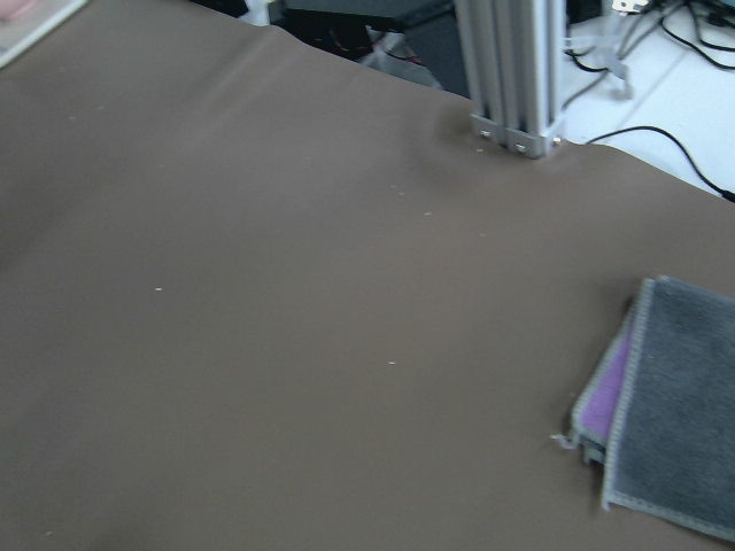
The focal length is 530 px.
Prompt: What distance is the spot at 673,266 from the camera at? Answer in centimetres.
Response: about 33.2 centimetres

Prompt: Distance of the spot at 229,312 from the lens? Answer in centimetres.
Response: about 42.3 centimetres

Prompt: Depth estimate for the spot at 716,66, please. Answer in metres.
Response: about 0.533 metres

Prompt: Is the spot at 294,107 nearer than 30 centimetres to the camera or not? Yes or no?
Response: no

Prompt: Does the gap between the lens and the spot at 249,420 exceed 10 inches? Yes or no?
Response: yes

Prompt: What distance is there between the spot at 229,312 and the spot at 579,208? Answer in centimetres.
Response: about 27.6 centimetres

